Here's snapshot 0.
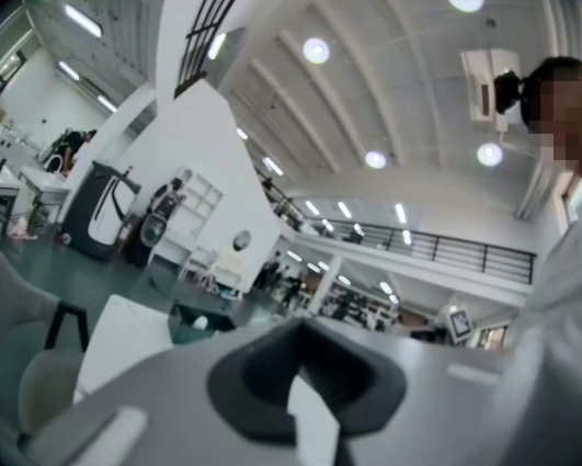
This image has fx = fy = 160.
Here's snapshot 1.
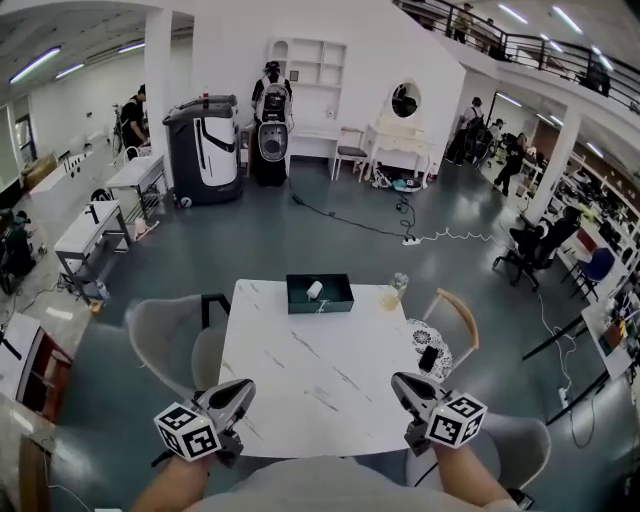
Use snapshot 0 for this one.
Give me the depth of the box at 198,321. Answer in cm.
50 centimeters
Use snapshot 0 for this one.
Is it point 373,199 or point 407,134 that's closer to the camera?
point 407,134
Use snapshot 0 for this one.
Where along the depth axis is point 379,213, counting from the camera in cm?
692 centimeters
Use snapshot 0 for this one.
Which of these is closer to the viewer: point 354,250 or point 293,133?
point 354,250
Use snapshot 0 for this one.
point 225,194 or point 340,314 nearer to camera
point 340,314
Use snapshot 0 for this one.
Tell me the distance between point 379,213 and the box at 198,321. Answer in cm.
785 centimeters
